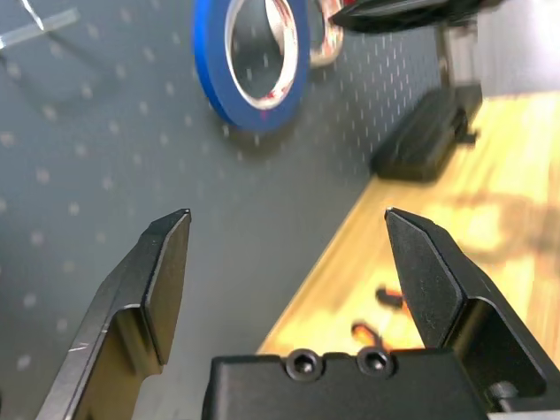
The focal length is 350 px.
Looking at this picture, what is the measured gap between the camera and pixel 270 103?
1.015 ft

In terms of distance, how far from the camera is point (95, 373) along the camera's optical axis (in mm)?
66

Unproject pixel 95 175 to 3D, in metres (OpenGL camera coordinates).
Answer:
(-0.107, 0.020, -0.201)

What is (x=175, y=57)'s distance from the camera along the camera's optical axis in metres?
0.240

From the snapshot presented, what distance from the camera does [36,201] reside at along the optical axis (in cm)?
18.0

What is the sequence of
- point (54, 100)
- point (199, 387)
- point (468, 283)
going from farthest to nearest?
point (199, 387) → point (54, 100) → point (468, 283)

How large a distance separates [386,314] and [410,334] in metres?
0.030

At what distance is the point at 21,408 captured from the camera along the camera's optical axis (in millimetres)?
179

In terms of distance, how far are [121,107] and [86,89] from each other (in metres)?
0.021

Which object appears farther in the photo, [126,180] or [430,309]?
[126,180]

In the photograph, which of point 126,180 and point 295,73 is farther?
point 295,73

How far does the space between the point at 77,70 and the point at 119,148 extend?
4.7 centimetres

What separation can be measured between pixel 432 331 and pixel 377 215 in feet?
1.163

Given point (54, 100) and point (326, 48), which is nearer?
point (54, 100)

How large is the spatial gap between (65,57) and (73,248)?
10.6 cm

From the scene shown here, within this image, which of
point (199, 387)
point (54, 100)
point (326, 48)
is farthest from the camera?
point (326, 48)

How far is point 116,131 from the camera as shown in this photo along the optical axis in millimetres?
210

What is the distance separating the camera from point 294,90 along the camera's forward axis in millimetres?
330

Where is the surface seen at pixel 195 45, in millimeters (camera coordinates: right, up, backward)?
(-60, 117, -247)

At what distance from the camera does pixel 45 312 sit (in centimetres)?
18.4

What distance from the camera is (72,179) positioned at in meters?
0.192

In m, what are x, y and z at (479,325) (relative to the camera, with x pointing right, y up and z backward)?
(0.048, -0.028, -0.083)

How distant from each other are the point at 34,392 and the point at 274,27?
0.319m
